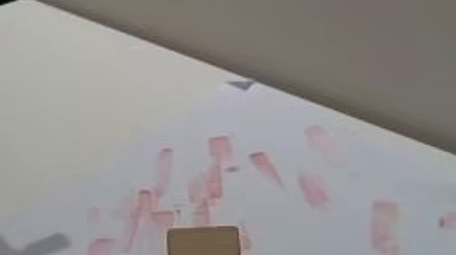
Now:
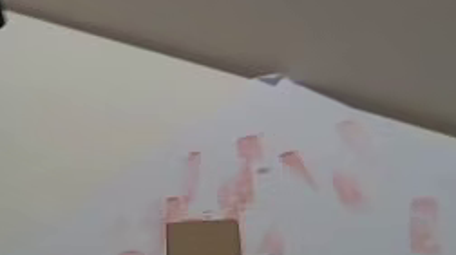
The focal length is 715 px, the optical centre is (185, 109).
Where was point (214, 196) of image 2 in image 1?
[185, 191]
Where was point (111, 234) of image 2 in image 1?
[84, 222]
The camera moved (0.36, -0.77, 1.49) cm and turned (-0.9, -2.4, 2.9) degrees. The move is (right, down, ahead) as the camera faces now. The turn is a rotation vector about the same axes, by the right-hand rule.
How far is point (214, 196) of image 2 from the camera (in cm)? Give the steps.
Match in image 1: (185, 191)
Lens distortion: small
Corrected for the turn = (185, 191) rotated by (0.9, 2.4, -2.9) degrees = (219, 179)
Shift in y = 179 − 196 = -17 px
Pixels from centre = 179 − 109 = 70 px
Depth = (focal length × move down − pixels from centre × move ahead) / shift = (715 × (-0.77) − 70 × 1.49) / (-17) = (-550.55 − 104.3) / (-17) = -654.85 / (-17) = 38.5 cm
